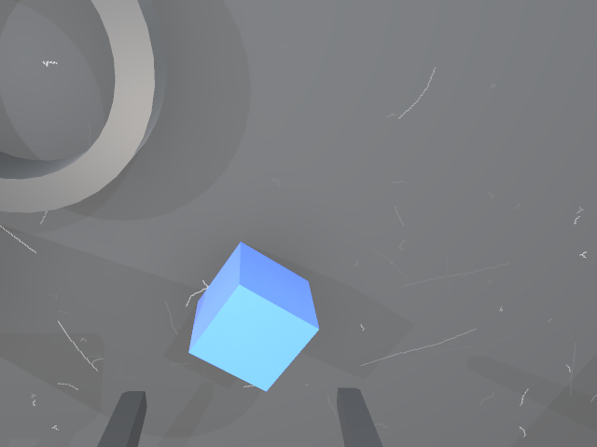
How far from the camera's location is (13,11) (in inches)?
6.17

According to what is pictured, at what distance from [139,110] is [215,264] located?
3.05 inches

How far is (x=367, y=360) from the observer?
231mm

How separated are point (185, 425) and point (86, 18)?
0.633ft

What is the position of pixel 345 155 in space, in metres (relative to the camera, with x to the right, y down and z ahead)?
(0.018, -0.027, 0.189)

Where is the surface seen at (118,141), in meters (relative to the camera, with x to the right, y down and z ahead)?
(-0.061, -0.028, 0.154)

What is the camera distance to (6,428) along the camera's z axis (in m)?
0.228

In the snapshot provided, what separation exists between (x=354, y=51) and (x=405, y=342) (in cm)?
13.5

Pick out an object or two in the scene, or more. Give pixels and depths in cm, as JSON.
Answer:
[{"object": "block", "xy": [254, 318], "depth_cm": 17.4}]

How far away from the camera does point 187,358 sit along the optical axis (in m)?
0.221

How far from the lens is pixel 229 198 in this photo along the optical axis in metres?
0.192

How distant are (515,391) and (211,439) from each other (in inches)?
6.18

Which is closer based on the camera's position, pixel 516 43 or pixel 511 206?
pixel 516 43

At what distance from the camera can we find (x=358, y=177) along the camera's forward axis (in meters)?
0.194

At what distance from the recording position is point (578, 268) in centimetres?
22.1

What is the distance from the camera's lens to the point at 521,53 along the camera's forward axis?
18.1 centimetres

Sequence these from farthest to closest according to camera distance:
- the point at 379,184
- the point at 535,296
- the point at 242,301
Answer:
the point at 535,296
the point at 379,184
the point at 242,301

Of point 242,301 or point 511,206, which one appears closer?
point 242,301
